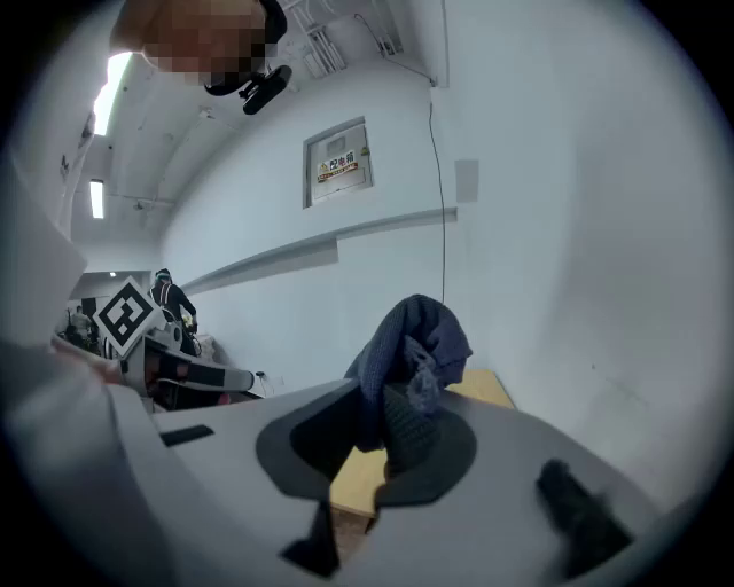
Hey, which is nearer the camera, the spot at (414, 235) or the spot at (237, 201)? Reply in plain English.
The spot at (414, 235) is closer.
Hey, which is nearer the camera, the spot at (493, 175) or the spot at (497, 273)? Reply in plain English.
The spot at (493, 175) is closer.
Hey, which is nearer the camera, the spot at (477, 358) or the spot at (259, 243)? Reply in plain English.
The spot at (477, 358) is closer.
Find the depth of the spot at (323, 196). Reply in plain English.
Roughly 38.2 inches.
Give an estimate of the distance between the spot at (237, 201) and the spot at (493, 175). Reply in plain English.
Somewhere around 72.0 inches.
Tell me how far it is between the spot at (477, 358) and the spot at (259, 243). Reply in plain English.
Around 61.3 inches.
